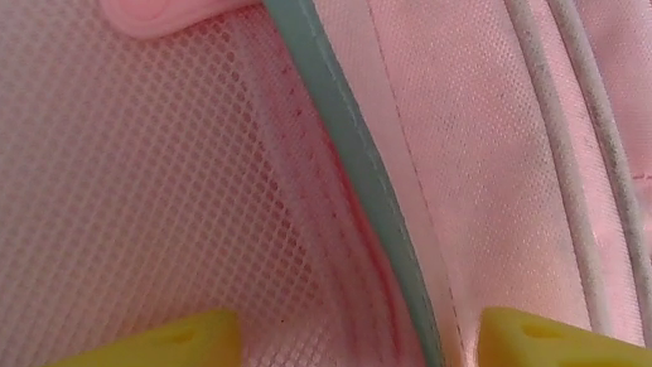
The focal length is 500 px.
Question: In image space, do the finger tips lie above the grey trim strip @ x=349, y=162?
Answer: No

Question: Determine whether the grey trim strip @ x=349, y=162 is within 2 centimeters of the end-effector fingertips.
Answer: No

